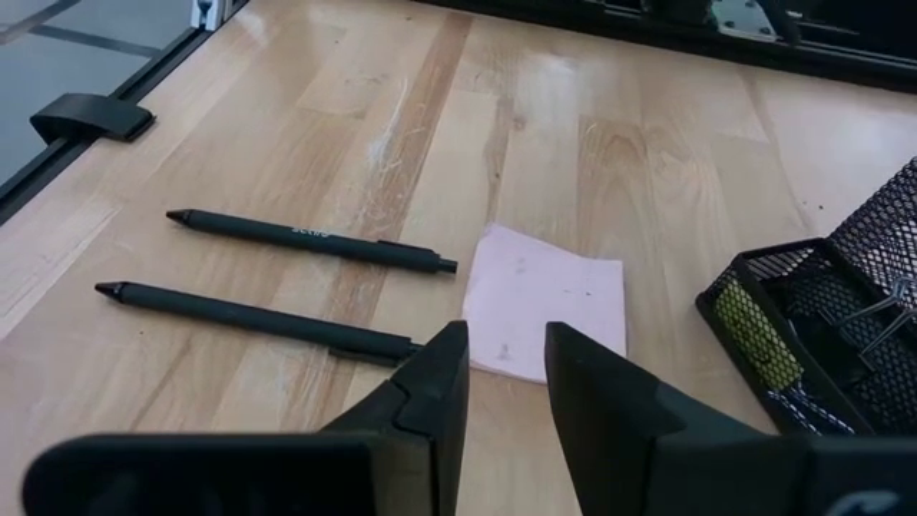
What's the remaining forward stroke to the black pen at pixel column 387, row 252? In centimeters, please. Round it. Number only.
12
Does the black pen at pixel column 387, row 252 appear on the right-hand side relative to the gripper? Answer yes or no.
No.
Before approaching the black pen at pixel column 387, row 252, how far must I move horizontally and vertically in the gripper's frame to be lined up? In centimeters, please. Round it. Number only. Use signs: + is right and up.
-5, -2
